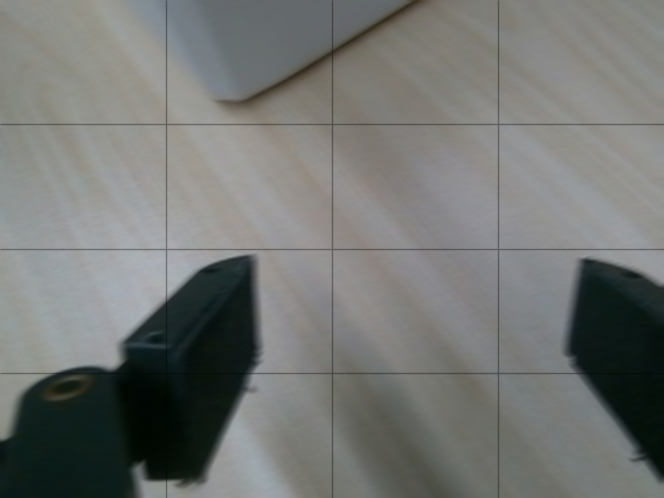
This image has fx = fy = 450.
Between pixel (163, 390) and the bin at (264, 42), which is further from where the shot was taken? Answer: bin at (264, 42)
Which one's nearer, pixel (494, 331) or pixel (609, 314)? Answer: pixel (609, 314)
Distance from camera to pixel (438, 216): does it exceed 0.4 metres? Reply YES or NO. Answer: NO
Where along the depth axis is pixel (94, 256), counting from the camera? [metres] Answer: 0.158
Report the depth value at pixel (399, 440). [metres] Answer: 0.129
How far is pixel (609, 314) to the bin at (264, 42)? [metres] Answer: 0.130
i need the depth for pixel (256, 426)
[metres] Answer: 0.134
